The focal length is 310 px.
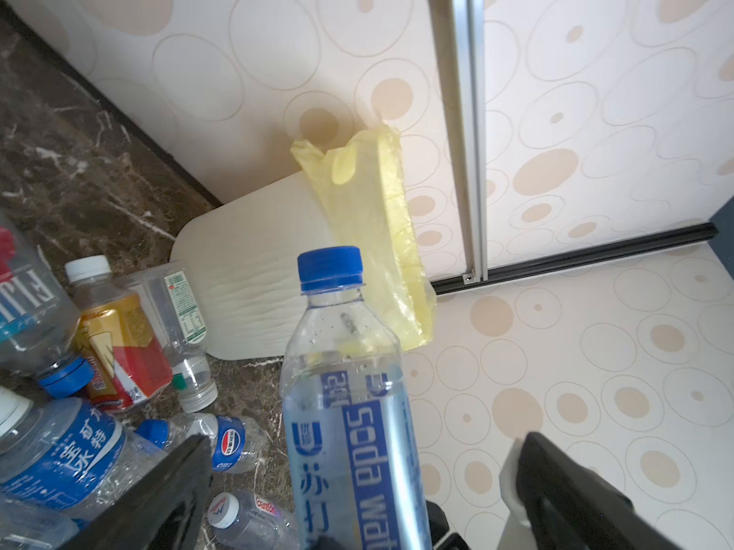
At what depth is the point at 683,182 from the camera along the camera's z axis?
0.604 m

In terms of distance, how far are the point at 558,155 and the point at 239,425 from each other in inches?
24.61

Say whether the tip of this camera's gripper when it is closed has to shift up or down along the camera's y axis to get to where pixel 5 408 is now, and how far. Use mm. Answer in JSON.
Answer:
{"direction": "down", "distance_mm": 33}

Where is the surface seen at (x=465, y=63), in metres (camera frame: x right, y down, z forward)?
(0.115, -0.232, 0.362)

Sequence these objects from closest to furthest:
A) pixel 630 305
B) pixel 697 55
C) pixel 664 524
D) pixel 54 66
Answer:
pixel 54 66 < pixel 697 55 < pixel 664 524 < pixel 630 305

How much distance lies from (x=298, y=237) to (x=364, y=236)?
7.8 centimetres

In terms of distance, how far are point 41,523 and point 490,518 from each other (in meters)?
0.730

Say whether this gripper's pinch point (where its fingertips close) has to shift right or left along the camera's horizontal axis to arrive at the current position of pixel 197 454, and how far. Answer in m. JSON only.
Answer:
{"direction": "left", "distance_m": 0.045}

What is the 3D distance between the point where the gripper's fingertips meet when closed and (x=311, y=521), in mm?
61

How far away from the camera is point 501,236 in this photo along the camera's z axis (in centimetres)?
71.8

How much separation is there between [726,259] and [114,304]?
1117mm

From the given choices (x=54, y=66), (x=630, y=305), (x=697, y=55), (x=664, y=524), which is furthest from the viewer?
(x=630, y=305)

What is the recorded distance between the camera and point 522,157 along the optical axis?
0.523 m

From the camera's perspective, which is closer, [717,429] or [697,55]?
[697,55]

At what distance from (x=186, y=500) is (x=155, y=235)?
396 millimetres

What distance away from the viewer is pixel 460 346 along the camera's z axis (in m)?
0.810

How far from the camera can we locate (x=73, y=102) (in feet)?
1.070

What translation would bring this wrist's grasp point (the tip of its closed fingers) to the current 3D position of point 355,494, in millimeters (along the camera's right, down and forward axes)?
(-3, 33, 32)

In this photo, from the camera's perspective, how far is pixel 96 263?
10.89 inches

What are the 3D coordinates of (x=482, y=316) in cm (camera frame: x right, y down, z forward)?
(30.7, 10.5, 82.4)

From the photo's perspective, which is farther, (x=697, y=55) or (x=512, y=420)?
(x=512, y=420)

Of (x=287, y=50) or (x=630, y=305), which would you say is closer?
(x=287, y=50)

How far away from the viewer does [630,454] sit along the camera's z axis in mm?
621

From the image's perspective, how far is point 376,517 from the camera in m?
0.126

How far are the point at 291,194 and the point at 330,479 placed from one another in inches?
11.49

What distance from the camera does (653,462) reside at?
0.605m

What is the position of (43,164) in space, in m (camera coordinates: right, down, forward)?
(-0.309, -0.099, 0.289)
